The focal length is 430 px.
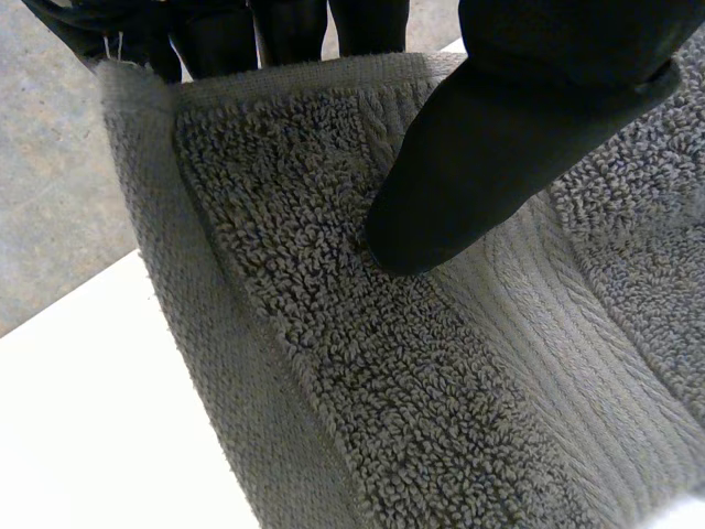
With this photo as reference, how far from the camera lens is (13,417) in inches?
15.79

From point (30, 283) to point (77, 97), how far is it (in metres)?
0.244

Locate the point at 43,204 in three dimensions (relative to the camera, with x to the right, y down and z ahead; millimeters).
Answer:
(-387, -80, 536)

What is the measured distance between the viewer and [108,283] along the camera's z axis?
0.548 m

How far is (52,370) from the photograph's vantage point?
44.2 centimetres

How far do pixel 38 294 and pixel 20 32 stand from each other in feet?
1.020

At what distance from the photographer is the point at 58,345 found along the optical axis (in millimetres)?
477

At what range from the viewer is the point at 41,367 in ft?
1.495

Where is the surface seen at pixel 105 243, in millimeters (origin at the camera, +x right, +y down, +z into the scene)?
(-337, -34, 582)

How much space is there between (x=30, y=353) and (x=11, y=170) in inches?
8.59

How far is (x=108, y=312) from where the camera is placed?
49.0 cm

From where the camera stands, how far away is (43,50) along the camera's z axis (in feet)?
1.625

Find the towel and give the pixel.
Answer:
(331, 354)

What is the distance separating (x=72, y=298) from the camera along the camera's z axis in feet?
1.833

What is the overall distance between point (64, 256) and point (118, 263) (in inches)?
2.52
